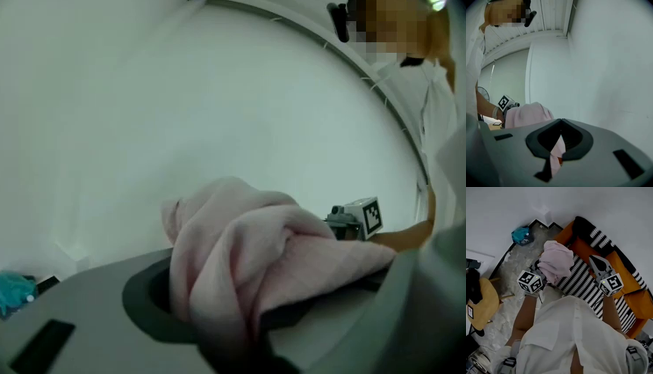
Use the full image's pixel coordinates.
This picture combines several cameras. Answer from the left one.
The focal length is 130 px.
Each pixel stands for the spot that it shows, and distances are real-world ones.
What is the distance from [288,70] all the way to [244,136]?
2.101ft

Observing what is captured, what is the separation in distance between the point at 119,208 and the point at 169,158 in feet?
1.196

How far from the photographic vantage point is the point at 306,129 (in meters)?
0.718

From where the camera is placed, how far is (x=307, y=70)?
73.9 cm

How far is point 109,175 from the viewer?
48.9 cm

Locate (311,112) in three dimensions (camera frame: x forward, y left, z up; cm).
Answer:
(73.0, -52.3, 46.8)

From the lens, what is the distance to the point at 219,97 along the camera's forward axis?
61.1 cm

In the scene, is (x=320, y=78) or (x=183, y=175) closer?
(x=183, y=175)

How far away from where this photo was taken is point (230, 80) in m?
0.621

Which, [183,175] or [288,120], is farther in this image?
[288,120]

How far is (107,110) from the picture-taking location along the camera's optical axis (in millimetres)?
460

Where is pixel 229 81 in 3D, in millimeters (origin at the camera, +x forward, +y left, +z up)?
(620, 5, 593)

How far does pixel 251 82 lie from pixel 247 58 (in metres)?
0.215

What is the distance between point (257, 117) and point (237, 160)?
0.267 m

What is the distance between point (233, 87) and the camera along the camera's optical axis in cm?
62.5

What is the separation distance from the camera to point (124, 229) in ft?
1.723

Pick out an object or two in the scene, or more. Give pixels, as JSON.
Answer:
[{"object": "cloth", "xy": [240, 251]}]
